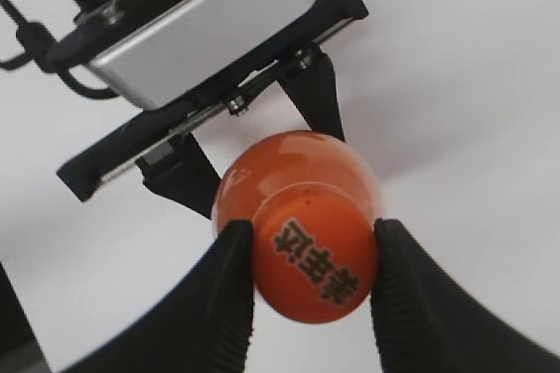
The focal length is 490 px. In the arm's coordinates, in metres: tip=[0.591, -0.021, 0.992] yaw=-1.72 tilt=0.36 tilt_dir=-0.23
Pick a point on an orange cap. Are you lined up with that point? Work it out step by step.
Orange cap: at (313, 263)
Going straight down, the gripper lands at: (315, 258)
Offset right in the image ≈ -0.001 m
Offset up in the image ≈ 0.004 m
Image right, in the arm's axes = (cos(yaw), sin(yaw)) = (cos(-1.72), sin(-1.72)) = (-0.149, -0.989)
Image up, in the arm's axes = (-sin(yaw), cos(yaw)) = (0.989, -0.149)
Move = offset right · image right + offset up · image up = -0.001 · (-0.149, -0.989) + 0.004 · (0.989, -0.149) = (0.004, 0.000) m
Target = tip + move = (0.591, -0.021) + (0.004, 0.000) = (0.595, -0.021) m
Length of the move = √(0.004² + 0.000²) = 0.004 m
Lined up (within 0.02 m)? 0.004 < 0.02, so yes
